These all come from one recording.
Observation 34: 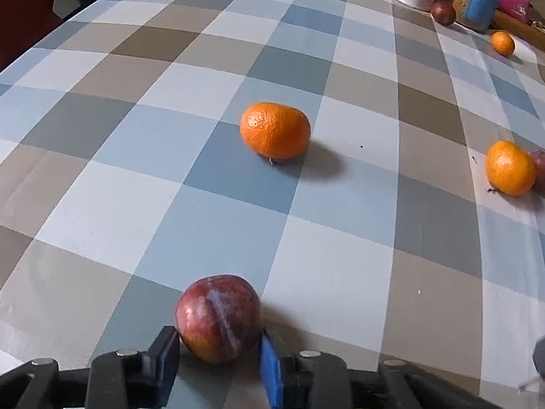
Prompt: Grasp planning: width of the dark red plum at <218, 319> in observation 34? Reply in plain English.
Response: Something like 0.034 meters.

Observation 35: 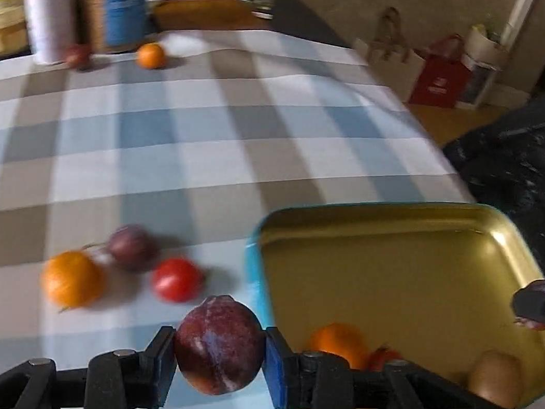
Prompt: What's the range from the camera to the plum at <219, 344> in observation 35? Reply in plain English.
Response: I'd say 0.131 meters.

